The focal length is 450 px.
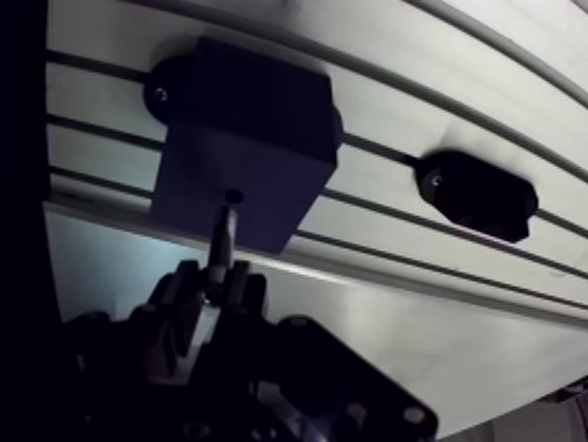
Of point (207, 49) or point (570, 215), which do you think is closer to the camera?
point (207, 49)

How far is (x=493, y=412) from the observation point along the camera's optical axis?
744 millimetres

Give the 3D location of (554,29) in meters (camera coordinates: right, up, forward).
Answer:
(0.143, 0.106, 0.201)

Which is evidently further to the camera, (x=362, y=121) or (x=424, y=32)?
(x=362, y=121)

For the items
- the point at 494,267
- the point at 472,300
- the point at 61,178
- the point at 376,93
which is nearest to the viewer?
the point at 376,93

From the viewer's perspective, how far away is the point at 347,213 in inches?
12.93

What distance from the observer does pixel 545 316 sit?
45.1 centimetres

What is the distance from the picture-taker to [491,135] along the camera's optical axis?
264mm

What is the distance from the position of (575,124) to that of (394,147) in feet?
0.415

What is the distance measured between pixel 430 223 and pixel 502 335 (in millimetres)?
229

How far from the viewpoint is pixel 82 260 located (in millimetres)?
362

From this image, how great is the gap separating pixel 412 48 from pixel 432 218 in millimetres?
146

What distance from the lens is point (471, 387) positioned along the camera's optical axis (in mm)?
613

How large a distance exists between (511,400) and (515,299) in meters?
0.385

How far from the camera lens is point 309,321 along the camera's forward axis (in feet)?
0.419

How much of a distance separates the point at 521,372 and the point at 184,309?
59.7 centimetres

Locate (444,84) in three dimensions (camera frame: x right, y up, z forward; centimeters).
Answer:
(8.5, 7.8, 23.6)

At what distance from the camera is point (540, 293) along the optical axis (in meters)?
0.431

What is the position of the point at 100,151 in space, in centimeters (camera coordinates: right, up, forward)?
(-13.1, 4.8, 28.2)

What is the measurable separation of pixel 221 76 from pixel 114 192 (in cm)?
15.6

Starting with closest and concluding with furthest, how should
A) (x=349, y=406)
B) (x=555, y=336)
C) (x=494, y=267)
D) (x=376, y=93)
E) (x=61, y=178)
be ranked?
(x=349, y=406) < (x=376, y=93) < (x=61, y=178) < (x=494, y=267) < (x=555, y=336)

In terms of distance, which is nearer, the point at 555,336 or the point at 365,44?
the point at 365,44

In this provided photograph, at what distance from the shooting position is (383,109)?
0.836 feet
